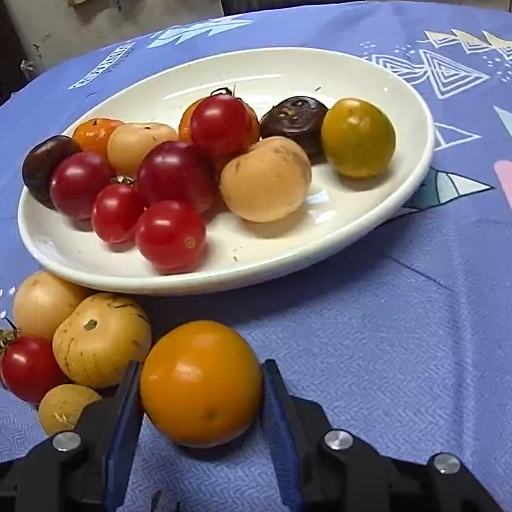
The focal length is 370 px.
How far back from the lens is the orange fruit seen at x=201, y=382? Roughly 97mm.
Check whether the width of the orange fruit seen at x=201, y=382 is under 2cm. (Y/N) N
